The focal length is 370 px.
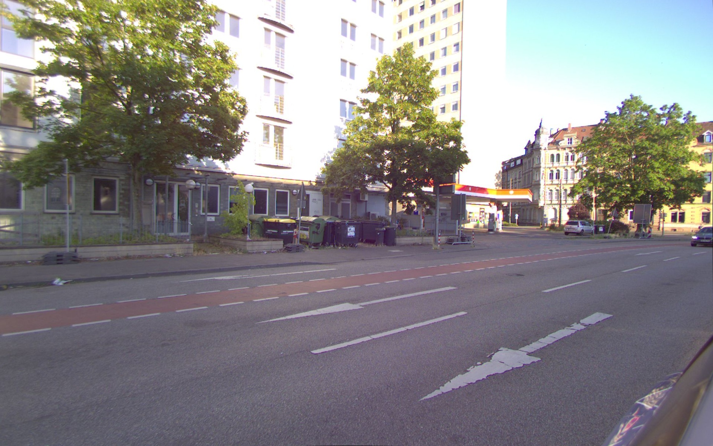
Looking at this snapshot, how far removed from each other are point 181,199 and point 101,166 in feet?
12.3

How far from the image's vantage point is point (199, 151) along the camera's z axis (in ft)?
44.8

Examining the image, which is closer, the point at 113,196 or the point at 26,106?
the point at 26,106

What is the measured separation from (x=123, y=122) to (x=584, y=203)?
50.6 meters

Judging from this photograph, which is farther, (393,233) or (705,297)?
(393,233)

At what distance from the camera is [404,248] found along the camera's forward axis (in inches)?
747

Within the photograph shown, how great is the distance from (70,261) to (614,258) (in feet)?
64.5

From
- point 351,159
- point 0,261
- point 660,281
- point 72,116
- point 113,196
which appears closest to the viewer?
point 660,281

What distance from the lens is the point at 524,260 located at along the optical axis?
14.2 m

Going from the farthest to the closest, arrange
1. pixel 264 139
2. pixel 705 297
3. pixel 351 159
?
pixel 264 139, pixel 351 159, pixel 705 297

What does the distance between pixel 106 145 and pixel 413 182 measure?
54.9 feet

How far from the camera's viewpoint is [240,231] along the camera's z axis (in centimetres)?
1744

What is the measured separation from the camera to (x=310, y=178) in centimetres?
2443

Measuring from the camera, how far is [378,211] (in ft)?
92.8

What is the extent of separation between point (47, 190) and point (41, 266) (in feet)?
23.4

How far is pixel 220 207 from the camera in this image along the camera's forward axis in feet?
67.1

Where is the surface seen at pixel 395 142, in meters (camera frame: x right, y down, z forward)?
(2.18, -3.67, 18.48)

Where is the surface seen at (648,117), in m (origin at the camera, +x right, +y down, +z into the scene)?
(34.35, -11.25, 42.67)

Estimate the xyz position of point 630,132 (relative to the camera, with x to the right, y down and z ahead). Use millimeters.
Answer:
(33728, -10080, 44552)

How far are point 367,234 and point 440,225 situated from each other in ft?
23.0

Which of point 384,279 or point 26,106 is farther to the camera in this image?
point 26,106

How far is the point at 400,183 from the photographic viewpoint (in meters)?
24.5

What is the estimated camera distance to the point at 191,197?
63.8ft
